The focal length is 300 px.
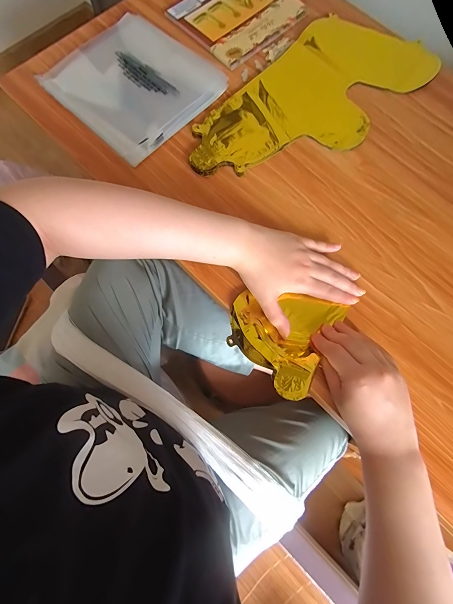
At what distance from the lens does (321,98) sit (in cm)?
47.0

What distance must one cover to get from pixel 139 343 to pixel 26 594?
41.4 centimetres

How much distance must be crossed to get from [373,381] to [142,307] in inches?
15.69

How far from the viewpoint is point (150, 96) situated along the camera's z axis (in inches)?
17.83

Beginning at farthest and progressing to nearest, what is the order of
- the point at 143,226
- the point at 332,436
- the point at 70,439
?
the point at 332,436, the point at 143,226, the point at 70,439

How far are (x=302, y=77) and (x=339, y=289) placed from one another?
357mm

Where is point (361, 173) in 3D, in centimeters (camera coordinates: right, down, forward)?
(19.9, -19.0, 44.7)

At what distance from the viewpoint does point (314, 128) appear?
1.500ft

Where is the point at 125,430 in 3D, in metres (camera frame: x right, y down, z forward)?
(-0.105, 0.134, 0.304)

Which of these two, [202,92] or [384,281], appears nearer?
[384,281]

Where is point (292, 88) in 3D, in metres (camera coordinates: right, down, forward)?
(0.104, -0.337, 0.473)

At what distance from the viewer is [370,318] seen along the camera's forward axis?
1.294 feet

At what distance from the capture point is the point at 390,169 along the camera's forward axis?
0.46 m

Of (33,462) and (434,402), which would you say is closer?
(33,462)

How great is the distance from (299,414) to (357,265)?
1.055 feet

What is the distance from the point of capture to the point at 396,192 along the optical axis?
1.452 ft

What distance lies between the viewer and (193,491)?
1.013 ft

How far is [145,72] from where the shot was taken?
0.46m

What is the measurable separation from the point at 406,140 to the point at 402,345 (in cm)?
32.6

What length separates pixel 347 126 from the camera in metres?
0.46

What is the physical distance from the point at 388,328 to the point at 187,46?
522mm

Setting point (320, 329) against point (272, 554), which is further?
point (272, 554)

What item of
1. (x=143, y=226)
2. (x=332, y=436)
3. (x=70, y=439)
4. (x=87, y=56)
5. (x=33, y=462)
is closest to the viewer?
(x=33, y=462)
